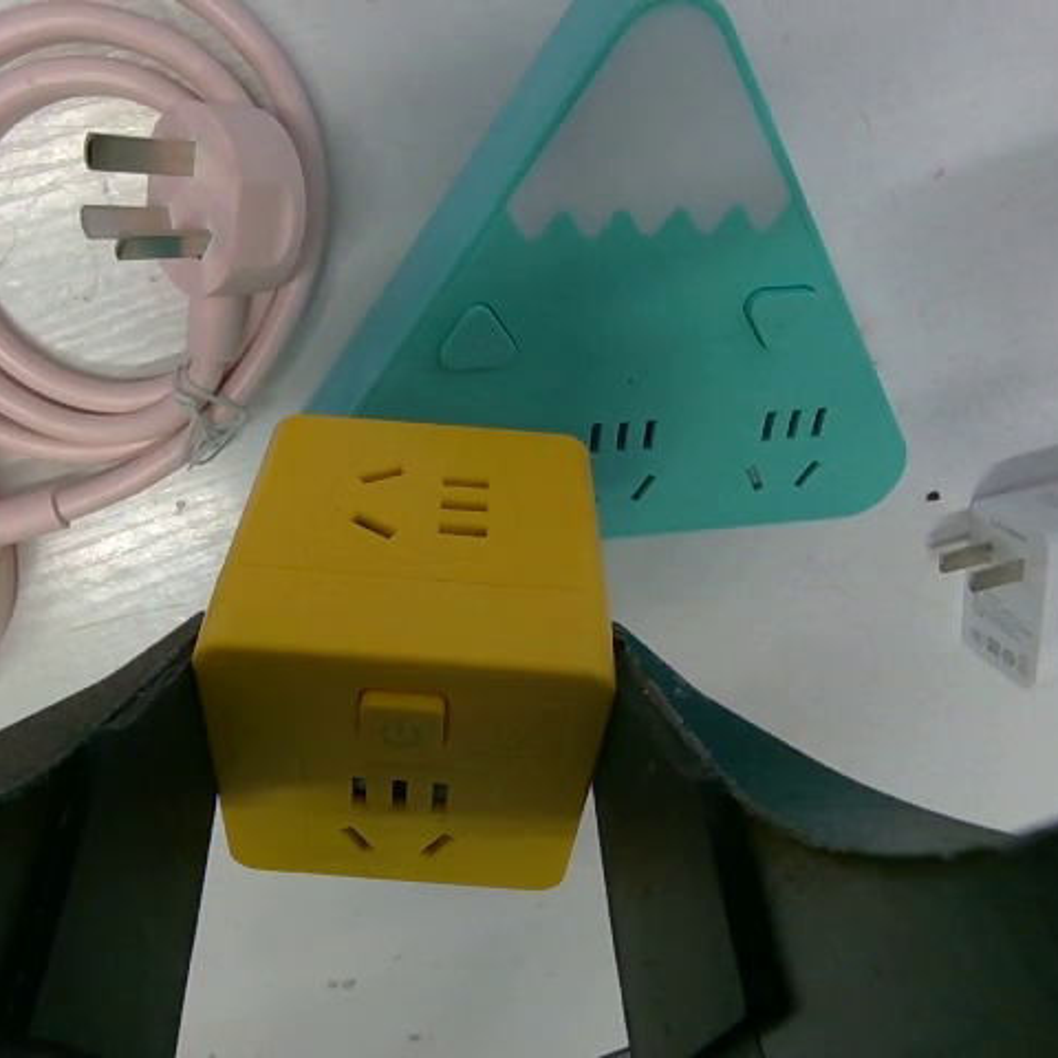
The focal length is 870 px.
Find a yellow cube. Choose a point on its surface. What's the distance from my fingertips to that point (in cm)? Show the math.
Where the fingertips would meet: at (416, 637), depth ≈ 14.9 cm
Yellow cube: at (406, 673), depth ≈ 11.7 cm
Forward = object depth − fingertip depth = 11.7 − 14.9 = -3.2 cm
Right of the fingertips ≈ 0.0 cm
Down from the fingertips ≈ 0.1 cm
Straight-line distance = √(forward² + right² + down²) = √((-3.2)² + 0.0² + 0.1²) = 3.2 cm
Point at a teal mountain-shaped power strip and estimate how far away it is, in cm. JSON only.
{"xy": [618, 285], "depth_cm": 17.4}
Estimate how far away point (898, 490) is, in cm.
25.1
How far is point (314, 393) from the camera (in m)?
0.21
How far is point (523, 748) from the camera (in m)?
0.12
